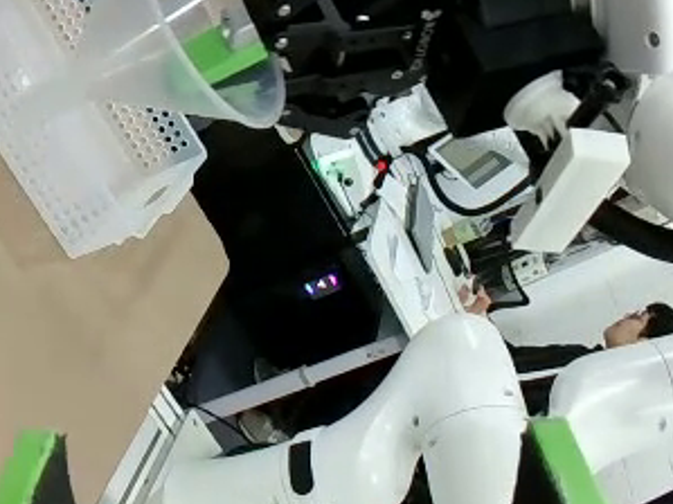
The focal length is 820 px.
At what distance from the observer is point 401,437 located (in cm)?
78.0

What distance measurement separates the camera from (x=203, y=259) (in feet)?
2.888

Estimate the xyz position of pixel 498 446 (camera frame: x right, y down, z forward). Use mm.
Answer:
(143, 172, 698)

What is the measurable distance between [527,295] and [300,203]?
2831mm

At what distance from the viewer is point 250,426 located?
8.155 feet

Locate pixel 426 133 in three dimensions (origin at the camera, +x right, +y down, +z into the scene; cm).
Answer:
(20.9, -27.1, 186.1)

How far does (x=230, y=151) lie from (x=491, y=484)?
4.934ft

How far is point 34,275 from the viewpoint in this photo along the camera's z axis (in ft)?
1.989

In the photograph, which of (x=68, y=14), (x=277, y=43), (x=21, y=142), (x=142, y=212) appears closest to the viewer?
(x=277, y=43)

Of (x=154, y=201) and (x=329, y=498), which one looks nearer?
(x=154, y=201)

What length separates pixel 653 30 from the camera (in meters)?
0.309

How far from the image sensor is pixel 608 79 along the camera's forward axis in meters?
0.314

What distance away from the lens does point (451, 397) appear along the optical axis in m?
0.743

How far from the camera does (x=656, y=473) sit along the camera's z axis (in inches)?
113.45

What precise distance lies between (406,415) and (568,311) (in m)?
3.693

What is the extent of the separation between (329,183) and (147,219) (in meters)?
1.207

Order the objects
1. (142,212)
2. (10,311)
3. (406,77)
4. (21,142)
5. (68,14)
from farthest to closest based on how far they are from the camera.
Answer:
(68,14) → (142,212) → (21,142) → (10,311) → (406,77)

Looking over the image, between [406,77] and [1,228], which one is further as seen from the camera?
[1,228]

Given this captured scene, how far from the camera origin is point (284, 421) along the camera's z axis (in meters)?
2.679

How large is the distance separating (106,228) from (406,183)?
1.762 m

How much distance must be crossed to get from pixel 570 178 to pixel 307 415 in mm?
2444

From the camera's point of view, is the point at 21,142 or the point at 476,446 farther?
the point at 476,446

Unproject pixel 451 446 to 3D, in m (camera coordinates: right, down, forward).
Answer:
(0.103, 0.174, 0.712)
